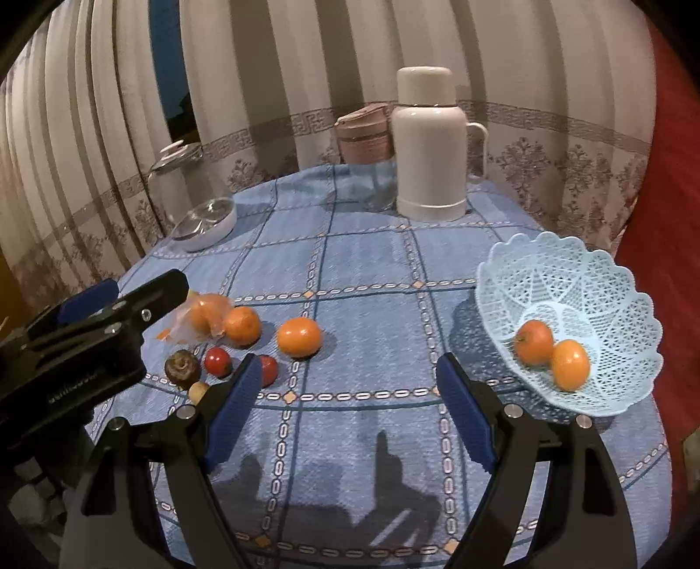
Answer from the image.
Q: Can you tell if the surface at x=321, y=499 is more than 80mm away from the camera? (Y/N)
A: Y
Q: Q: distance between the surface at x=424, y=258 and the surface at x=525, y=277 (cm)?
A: About 12.9cm.
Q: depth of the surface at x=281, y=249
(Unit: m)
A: Maybe 0.394m.
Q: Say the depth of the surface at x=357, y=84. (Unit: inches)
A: Estimated at 18.0in.
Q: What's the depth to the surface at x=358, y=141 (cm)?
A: Its depth is about 36.8cm.
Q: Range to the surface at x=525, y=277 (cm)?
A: 25.3cm or so.
